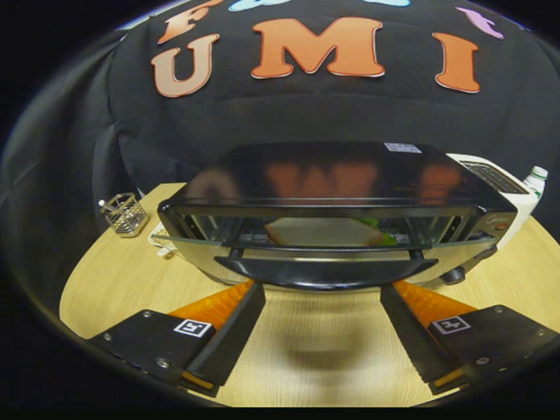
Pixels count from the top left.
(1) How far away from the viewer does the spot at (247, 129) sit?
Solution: Approx. 63.2 cm.
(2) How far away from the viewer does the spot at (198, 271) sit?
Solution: Approx. 37.4 cm.
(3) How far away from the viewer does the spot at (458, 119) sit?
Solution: Approx. 44.2 cm.
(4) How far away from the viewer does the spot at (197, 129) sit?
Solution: Approx. 66.5 cm.
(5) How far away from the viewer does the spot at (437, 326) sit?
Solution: Approx. 6.3 cm.
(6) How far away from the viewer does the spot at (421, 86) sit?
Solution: Approx. 42.2 cm.
